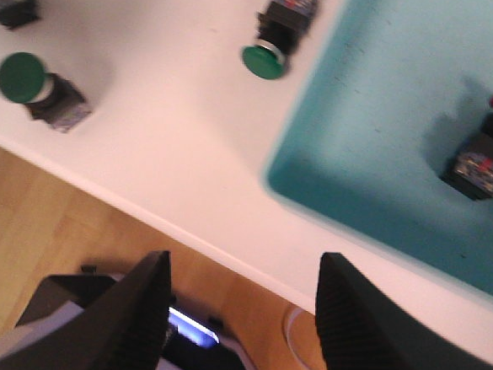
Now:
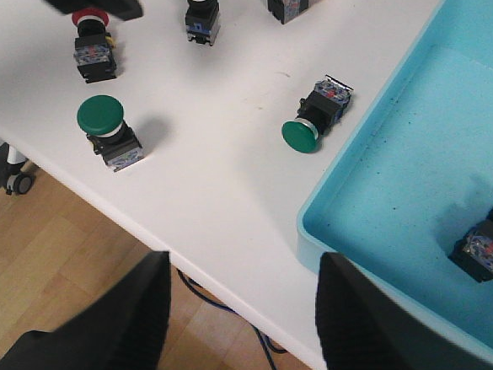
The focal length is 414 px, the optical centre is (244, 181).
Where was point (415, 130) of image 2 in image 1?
[397, 31]
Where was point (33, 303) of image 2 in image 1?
[47, 247]
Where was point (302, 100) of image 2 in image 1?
[260, 16]
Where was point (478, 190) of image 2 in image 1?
[470, 95]
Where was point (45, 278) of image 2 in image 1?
[53, 222]
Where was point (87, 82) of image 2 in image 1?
[9, 28]
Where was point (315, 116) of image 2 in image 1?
[276, 34]
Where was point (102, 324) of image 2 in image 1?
on the gripper
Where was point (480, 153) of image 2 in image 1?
[474, 49]
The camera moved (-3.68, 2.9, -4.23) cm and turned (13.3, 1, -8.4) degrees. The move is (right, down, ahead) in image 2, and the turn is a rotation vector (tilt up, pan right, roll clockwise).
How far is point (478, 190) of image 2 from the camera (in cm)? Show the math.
Same point in image 1: (470, 95)
Lens distortion: small
With the camera's turn undone = (470, 95) rotated by (-13.3, -1, 8.4) degrees = (461, 225)
Parallax in y = 225 - 190 = 35 px
Pixels from centre = 225 - 181 = 44 px
Depth = (focal length * move down - pixels from centre * move ahead) / parallax = (414 * 2.9 - 44 * (-4.23)) / 35 = (1200.6 - (-186.12)) / 35 = 1386.72 / 35 = 39.6 cm
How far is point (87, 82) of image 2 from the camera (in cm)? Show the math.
Same point in image 1: (9, 28)
Lens distortion: small
With the camera's turn undone = (9, 28) rotated by (-13.3, -1, 8.4) degrees = (32, 98)
Parallax in x = 32 - 87 = -55 px
Pixels from centre = 32 - 244 = -212 px
Depth = (focal length * move right - pixels from centre * move ahead) / parallax = (414 * (-3.68) - (-212) * (-4.23)) / (-55) = (-1523.52 - 896.76) / (-55) = -2420.28 / (-55) = 44.0 cm
